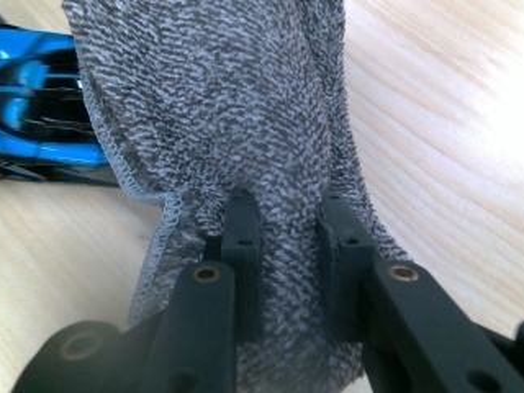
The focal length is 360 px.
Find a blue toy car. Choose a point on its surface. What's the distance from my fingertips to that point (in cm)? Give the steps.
Where the fingertips would meet: pixel (281, 216), depth ≈ 11.2 cm
Blue toy car: pixel (4, 120), depth ≈ 14.3 cm
Ahead = object depth - fingertip depth = 14.3 - 11.2 = 3.1 cm
Right of the fingertips ≈ -11.0 cm
Down from the fingertips ≈ -3.7 cm
Straight-line distance = √(ahead² + right² + down²) = √(3.1² + (-11.0)² + (-3.7)²) = 12.0 cm
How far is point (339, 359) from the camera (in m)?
0.084
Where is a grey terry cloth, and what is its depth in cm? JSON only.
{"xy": [212, 74], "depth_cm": 9.7}
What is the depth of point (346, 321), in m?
0.076
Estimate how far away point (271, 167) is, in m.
0.092
